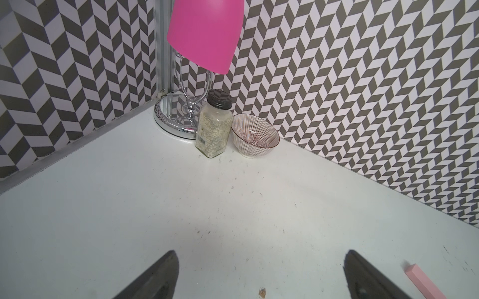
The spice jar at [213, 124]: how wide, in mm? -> Something like 58 millimeters.
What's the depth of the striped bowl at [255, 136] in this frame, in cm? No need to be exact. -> Its depth is about 41 centimeters.
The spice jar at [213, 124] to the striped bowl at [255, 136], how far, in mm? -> My estimate is 141 millimeters.
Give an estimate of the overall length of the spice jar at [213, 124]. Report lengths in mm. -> 124 millimeters, roughly.
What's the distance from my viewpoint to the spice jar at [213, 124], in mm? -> 292 millimeters, roughly.
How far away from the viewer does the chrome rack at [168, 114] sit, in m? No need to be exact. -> 0.37 meters from the camera.
